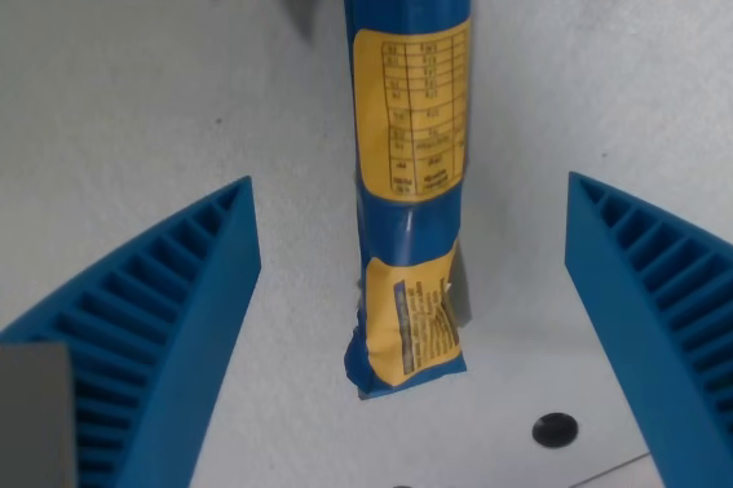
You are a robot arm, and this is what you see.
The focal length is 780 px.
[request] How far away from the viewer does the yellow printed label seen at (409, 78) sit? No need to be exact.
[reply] 0.21 m.
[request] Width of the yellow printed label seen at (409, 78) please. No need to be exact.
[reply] 0.03 m.
